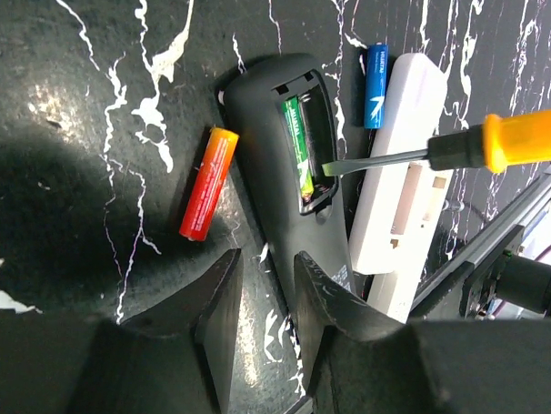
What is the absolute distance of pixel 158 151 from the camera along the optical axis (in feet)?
0.409

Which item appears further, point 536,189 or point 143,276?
point 536,189

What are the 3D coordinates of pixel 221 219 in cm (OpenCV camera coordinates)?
(-2.3, 0.5, 15.1)

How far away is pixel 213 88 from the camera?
0.133m

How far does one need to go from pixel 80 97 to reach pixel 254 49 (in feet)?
0.226

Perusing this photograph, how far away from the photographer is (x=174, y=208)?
0.134 m

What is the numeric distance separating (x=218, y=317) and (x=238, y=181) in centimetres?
7.8

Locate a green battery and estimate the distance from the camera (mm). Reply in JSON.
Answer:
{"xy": [296, 141], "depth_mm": 142}

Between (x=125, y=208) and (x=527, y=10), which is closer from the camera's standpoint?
(x=125, y=208)

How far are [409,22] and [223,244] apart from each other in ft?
0.561

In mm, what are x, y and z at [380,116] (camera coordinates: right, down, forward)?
(58, -50, 196)

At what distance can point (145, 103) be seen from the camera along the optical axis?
11.8 cm

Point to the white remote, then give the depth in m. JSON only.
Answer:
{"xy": [406, 191], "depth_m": 0.225}

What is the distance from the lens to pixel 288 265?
170 mm

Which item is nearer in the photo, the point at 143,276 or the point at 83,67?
the point at 83,67

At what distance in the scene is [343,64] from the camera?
0.180 m

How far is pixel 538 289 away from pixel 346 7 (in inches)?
16.63

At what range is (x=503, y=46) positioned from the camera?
320 millimetres

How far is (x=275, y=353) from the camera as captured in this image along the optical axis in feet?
0.657
